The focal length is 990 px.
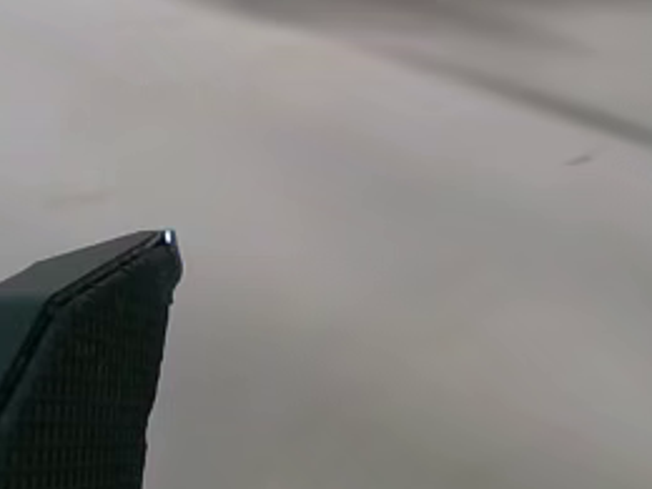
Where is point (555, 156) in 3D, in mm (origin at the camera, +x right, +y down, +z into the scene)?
(50, -19, 211)

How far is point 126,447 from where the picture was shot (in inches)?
3.49

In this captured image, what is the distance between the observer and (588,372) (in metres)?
0.164

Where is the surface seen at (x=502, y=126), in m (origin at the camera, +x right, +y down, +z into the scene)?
(0.040, -0.027, 0.220)

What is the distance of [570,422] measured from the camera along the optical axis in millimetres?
157

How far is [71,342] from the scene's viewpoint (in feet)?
0.253

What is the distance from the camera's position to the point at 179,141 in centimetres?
22.1

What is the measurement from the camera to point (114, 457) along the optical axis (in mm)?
85

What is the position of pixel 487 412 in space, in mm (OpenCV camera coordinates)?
(26, 27, 159)

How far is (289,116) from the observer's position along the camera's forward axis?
22.7cm

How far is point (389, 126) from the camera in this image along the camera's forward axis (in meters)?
0.222

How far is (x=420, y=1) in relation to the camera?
26.6cm
